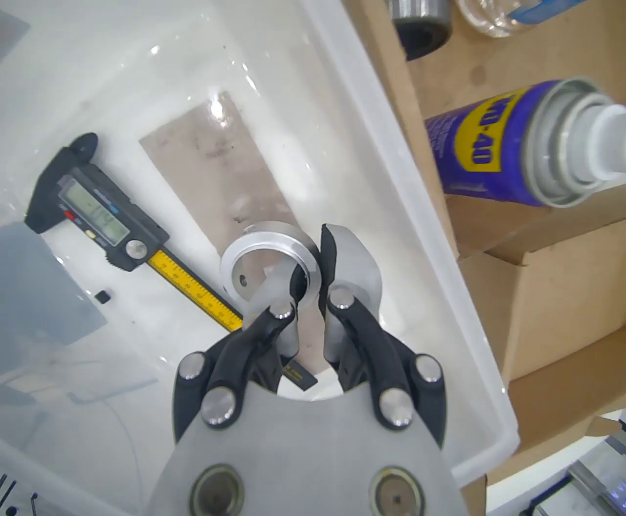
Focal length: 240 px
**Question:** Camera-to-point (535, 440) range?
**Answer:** Depth: 19.6 centimetres.

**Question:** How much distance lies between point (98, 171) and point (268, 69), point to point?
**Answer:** Looks like 11.2 centimetres.

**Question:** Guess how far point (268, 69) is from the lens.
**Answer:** Depth: 12.9 centimetres.

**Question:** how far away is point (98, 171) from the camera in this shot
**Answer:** Estimated at 12.5 centimetres.

